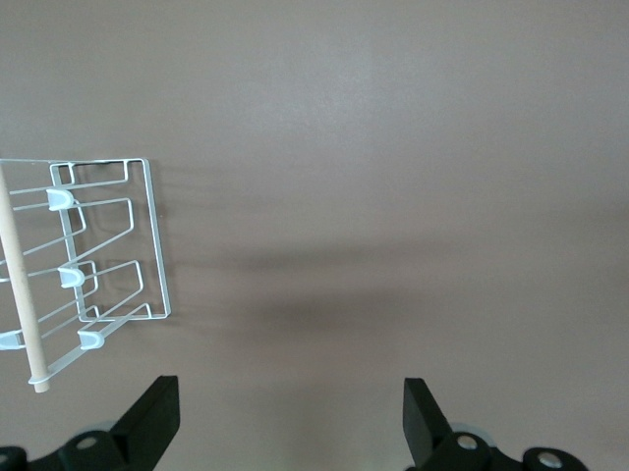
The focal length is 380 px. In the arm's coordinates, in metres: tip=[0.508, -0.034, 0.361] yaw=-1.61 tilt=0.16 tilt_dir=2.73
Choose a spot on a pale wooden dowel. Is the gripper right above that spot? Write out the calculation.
Pale wooden dowel: pixel (12, 247)
Where the gripper would land: (325, 222)
Offset right in the picture ≈ -0.299 m
Offset up in the picture ≈ 0.011 m (as if seen from straight overhead; perspective puts the point's pixel below the landing spot)
Picture right, in the arm's axes = (cos(yaw), sin(yaw)) = (cos(-1.61), sin(-1.61)) = (-0.039, -0.999)
Picture up, in the arm's axes = (-sin(yaw), cos(yaw)) = (0.999, -0.039)
Move = offset right · picture right + offset up · picture up = -0.299 · (-0.039, -0.999) + 0.011 · (0.999, -0.039) = (0.023, 0.298) m
New position = tip + move = (0.508, -0.034) + (0.023, 0.298) = (0.531, 0.264) m
Distance to move = √(0.023² + 0.298²) = 0.299 m
Lined up (within 0.02 m)? 0.299 ≥ 0.02, so no
